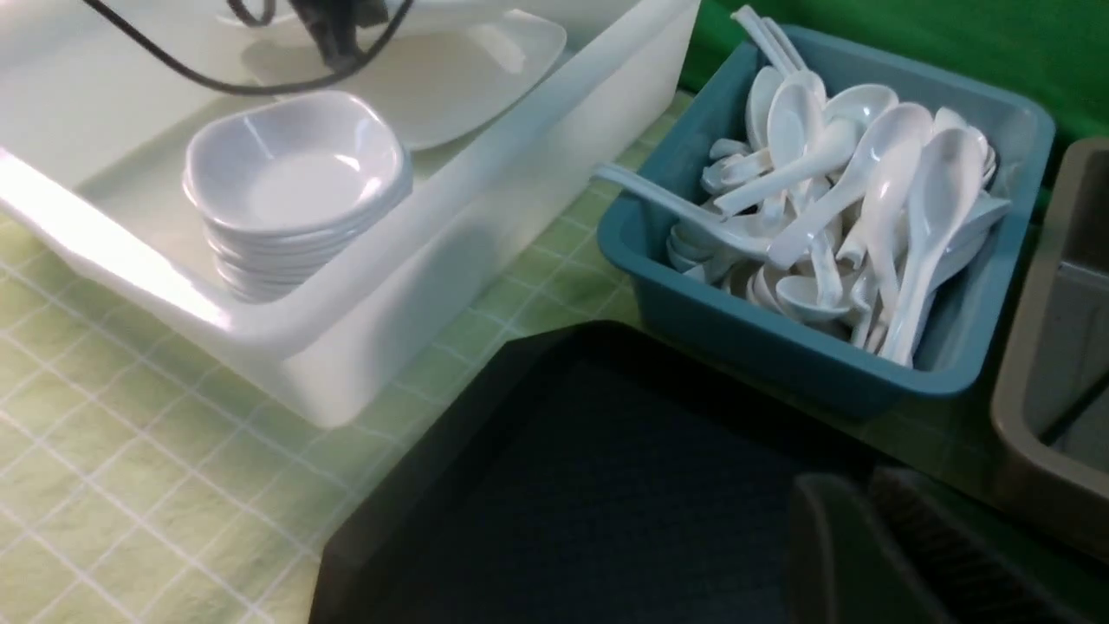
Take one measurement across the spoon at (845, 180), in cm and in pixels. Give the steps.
True size ≈ 14.2 cm
Edge pixels: (769, 251), (924, 108)
Apparent size = sqrt((924 - 769)^2 + (251 - 108)^2) = 211 px
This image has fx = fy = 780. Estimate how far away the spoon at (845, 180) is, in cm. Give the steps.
Distance from the camera = focal length * true size / apparent size = 780 * 14.2 / 211 = 52.5 cm
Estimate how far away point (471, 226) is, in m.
0.489
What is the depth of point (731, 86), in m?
0.579
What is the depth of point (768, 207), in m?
0.506
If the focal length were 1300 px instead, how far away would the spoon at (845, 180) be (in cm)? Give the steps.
Distance from the camera = focal length * true size / apparent size = 1300 * 14.2 / 211 = 87.5 cm
